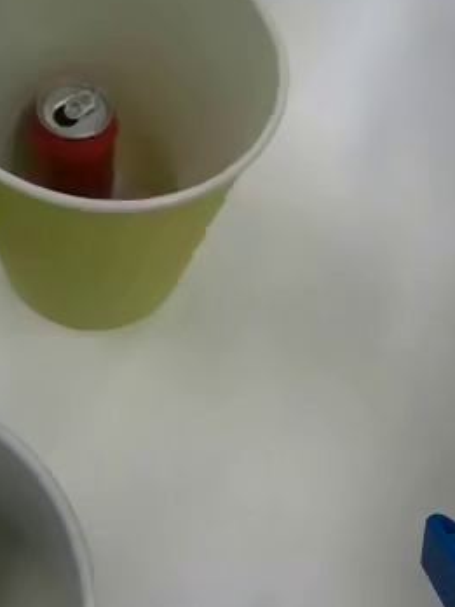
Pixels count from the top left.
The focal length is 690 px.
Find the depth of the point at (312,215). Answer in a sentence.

Measured from the camera, the point at (312,215) is 66.1 centimetres away.

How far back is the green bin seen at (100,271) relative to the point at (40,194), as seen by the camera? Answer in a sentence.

The depth of the green bin seen at (100,271) exceeds that of the point at (40,194) by 9.6 centimetres.

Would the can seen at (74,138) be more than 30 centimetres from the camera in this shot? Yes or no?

Yes.

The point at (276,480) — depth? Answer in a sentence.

The camera's distance to the point at (276,480) comes out to 54.7 centimetres.

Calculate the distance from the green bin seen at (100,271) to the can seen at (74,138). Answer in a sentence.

distance from the green bin seen at (100,271) to the can seen at (74,138) is roughly 9.9 centimetres

